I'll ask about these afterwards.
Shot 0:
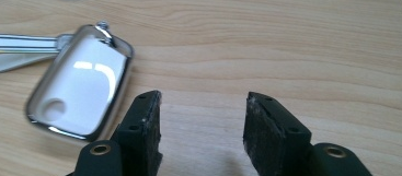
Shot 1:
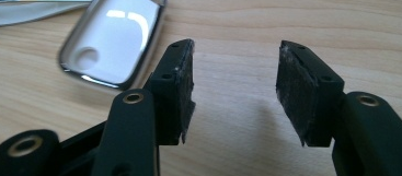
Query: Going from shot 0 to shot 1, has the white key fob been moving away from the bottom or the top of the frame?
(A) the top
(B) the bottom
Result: (B)
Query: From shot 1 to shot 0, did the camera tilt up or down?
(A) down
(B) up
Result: (B)
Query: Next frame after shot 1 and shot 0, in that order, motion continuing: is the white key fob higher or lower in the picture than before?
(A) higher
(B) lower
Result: (B)
